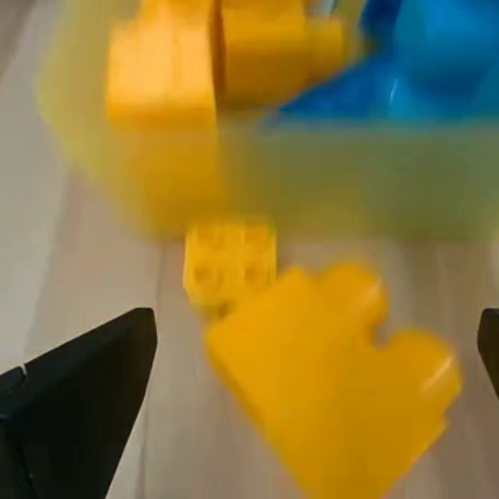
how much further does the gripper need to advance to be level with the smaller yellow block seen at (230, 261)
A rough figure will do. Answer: Around 5 cm to go.
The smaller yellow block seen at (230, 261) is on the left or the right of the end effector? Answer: Left, that's it.
